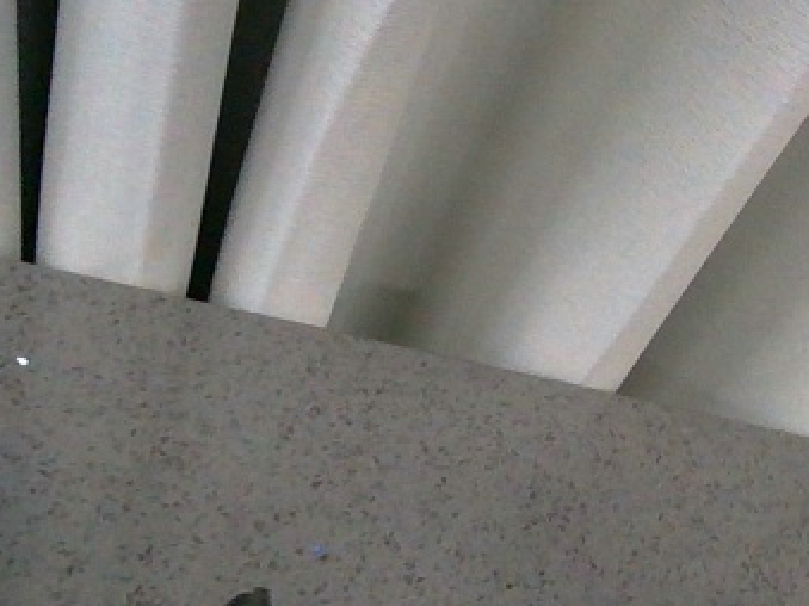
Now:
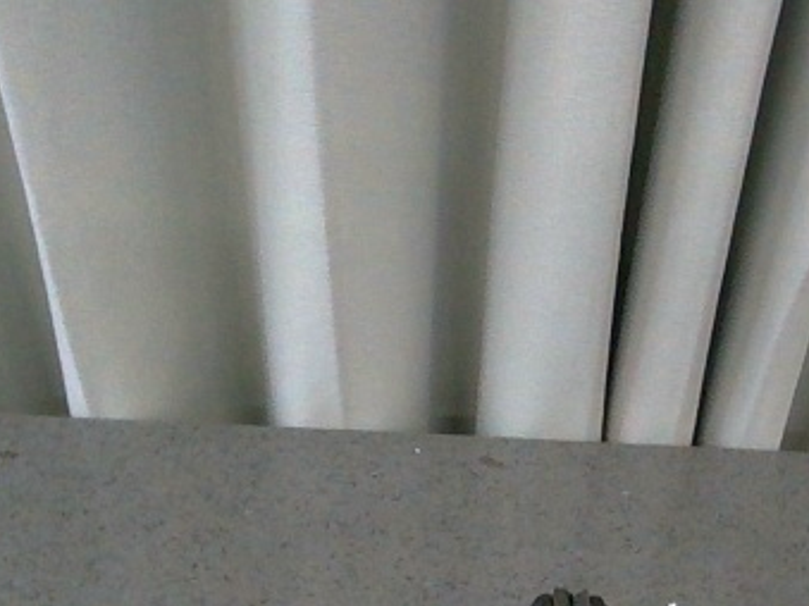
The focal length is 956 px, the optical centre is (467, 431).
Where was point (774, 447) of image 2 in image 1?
[310, 321]
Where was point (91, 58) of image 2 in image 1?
out of view
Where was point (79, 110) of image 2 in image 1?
out of view
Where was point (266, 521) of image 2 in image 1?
out of view
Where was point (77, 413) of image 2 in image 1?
out of view
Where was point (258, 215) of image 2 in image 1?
out of view
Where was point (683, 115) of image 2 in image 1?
out of view
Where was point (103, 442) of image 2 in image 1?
out of view
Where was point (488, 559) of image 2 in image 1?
out of view
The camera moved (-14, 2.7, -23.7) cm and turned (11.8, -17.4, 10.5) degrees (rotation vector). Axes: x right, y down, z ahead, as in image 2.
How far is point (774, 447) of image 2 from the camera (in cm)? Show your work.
Same point in image 1: (310, 321)
Lens distortion: small
Without the rotation = (310, 321) rotated by (-11.8, 17.4, -10.5) degrees = (603, 523)
Parallax in x = 603 − 774 = -171 px
Pixels from centre = 603 − 467 = 136 px
Depth = (focal length × move right − pixels from centre × move ahead) / parallax = (956 × (-14) − 136 × (-23.7)) / (-171) = (-13384 − (-3223.2)) / (-171) = -10160.8 / (-171) = 59.4 cm
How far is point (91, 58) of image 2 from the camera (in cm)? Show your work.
Same point in image 1: out of view, so can't triangulate
Depth by eye ≈ 46.7 cm
